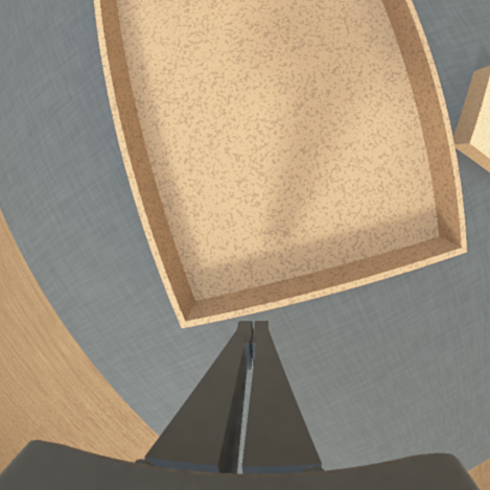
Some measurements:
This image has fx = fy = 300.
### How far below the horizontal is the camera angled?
74°

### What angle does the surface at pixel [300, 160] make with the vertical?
90°

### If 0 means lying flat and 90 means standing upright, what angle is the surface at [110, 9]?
90°

